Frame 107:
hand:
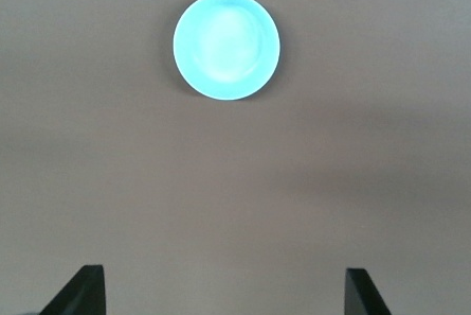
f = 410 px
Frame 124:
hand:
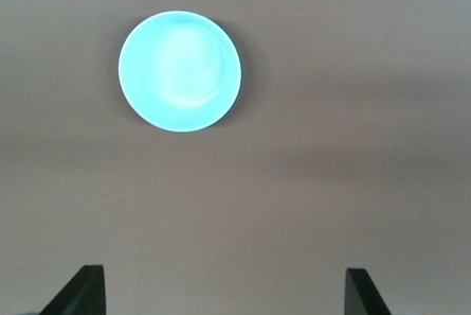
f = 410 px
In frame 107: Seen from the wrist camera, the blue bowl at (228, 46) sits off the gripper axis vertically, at 11.9 centimetres up.
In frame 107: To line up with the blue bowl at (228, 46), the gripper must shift left.
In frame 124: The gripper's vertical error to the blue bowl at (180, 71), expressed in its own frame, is 8.7 centimetres up.
